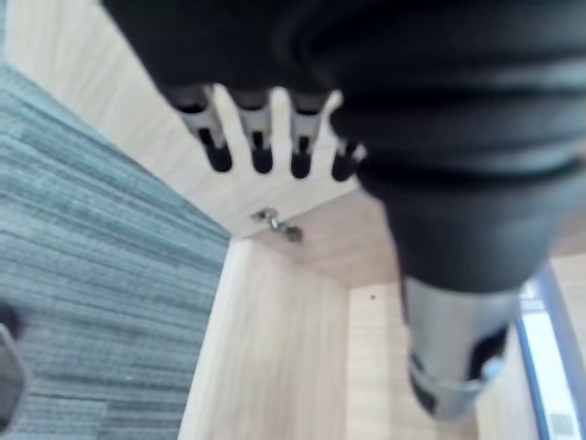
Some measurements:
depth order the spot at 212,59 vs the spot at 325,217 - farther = spot at 325,217
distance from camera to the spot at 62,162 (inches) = 16.8
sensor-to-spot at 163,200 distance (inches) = 20.6
